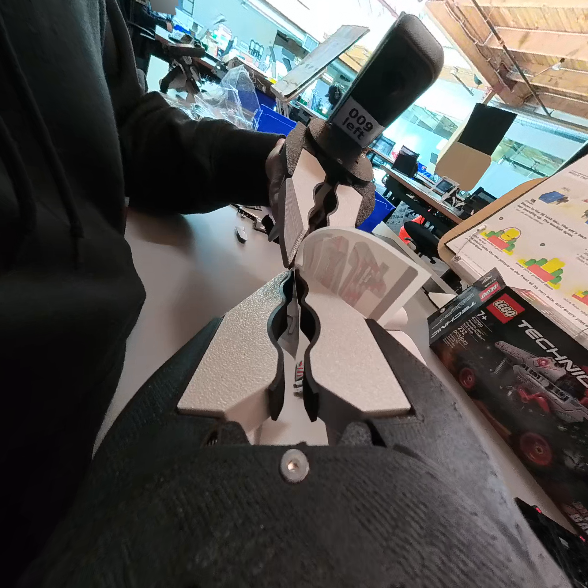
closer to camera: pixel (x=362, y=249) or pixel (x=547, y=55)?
Pixel (x=362, y=249).
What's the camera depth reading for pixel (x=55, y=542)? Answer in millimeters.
43 mm.
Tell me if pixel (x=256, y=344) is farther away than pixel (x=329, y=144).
Nope.
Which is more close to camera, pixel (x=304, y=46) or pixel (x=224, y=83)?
Pixel (x=224, y=83).
